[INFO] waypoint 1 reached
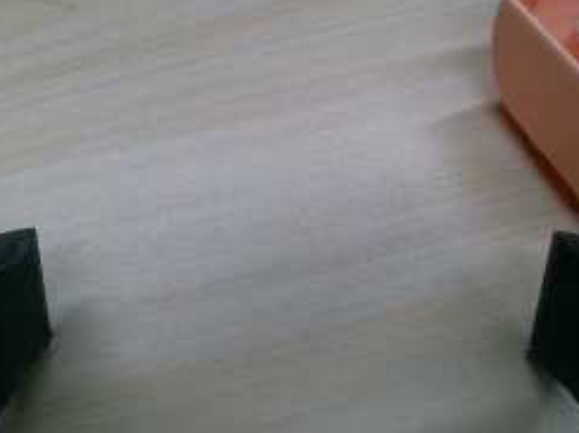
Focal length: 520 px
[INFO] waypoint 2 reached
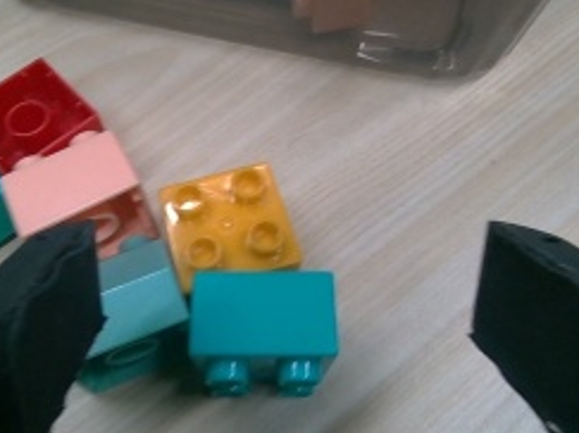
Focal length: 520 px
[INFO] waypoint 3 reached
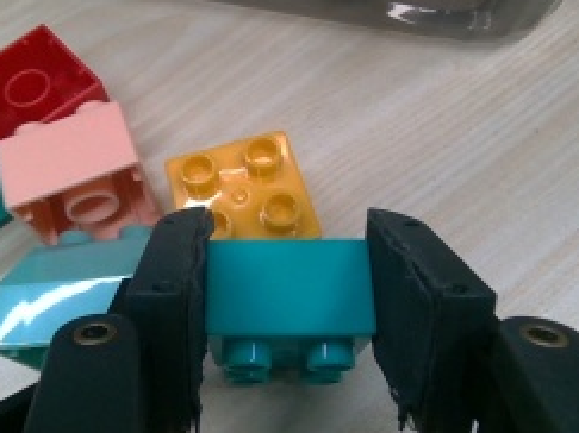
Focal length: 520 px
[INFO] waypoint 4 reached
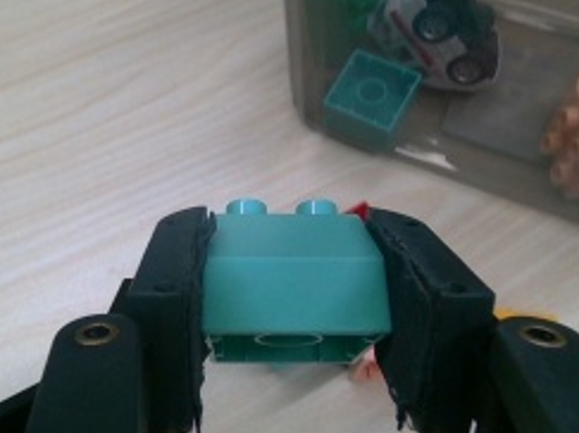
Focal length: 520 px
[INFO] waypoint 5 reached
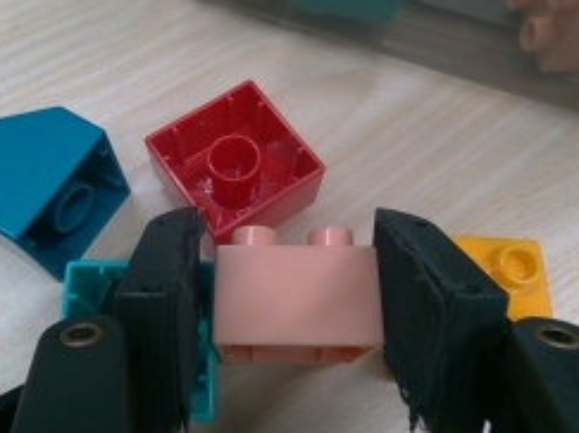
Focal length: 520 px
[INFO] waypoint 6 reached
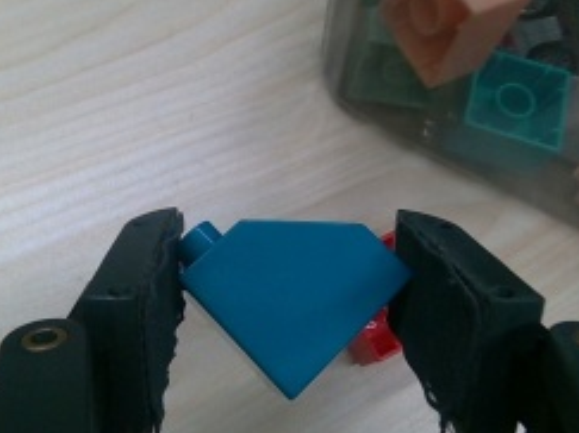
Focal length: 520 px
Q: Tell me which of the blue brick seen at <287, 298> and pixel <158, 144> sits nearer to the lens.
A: The blue brick seen at <287, 298>
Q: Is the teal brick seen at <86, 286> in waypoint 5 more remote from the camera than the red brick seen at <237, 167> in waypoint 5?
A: No
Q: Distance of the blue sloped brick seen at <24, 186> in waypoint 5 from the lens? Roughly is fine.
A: 4 inches
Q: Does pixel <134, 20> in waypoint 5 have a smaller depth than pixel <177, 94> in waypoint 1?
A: No
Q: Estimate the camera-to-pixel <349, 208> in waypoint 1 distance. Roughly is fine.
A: 4 inches
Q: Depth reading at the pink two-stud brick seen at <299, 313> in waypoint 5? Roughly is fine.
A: 3 inches
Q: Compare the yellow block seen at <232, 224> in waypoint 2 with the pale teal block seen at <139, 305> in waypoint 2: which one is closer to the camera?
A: The pale teal block
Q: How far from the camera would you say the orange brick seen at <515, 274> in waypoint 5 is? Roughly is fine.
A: 5 inches
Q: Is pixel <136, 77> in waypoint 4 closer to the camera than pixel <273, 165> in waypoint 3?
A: No
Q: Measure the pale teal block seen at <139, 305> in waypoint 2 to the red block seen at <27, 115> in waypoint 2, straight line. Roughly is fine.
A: 3 inches
